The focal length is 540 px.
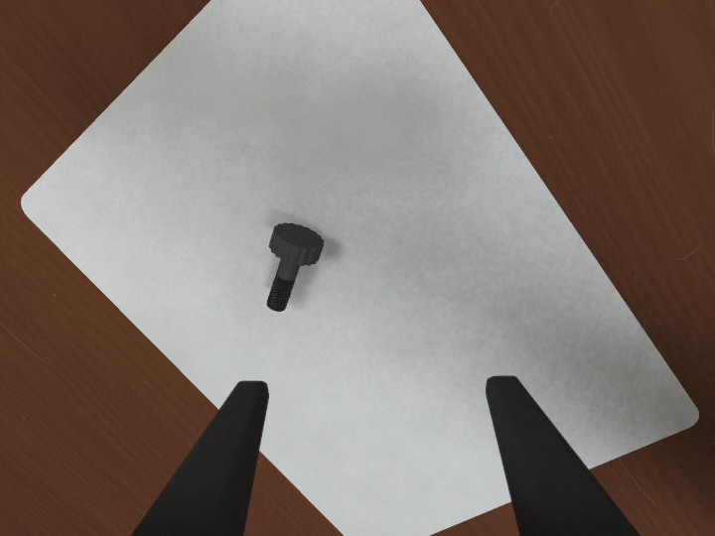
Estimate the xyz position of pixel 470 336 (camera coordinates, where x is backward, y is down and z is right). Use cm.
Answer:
(-27.1, 3.4, 5.6)

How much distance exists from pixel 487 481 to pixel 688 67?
0.750 ft

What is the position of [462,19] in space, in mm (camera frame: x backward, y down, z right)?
(-213, -98, 41)

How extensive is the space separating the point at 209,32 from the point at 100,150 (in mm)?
79

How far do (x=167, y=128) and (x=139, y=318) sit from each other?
107mm

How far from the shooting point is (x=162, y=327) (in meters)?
0.296

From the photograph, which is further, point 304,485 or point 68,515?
point 68,515

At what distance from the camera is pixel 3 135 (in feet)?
0.863

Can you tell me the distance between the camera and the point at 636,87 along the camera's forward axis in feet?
0.703

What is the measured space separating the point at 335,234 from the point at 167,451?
0.606 feet

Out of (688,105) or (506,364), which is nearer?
(688,105)

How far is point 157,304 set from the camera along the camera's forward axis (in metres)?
0.290

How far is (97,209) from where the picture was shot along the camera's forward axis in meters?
0.272

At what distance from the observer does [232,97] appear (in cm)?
23.9

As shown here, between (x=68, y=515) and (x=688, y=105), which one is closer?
(x=688, y=105)

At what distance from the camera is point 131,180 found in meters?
0.262

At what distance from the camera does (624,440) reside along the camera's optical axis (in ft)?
0.927
